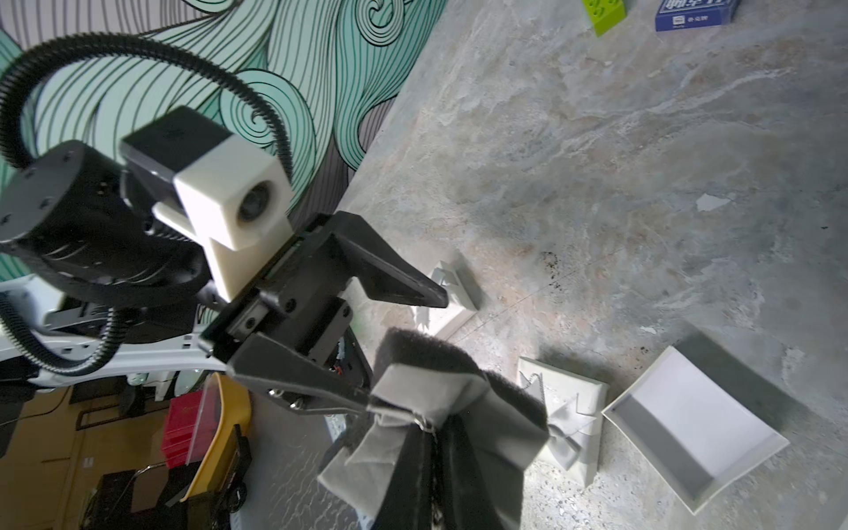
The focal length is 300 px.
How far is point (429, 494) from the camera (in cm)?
6.8
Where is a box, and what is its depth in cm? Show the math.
Position in the image: (699, 437)
Endpoints: (651, 464), (729, 395)
Apparent size = √((729 − 651)² + (464 − 395)²) = 104 px
True size ≈ 7.5 cm
Distance = focal length × true size ÷ apparent size = 300 × 7.5 ÷ 104 = 21.6 cm
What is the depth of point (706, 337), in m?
0.23
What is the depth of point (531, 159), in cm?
37.8
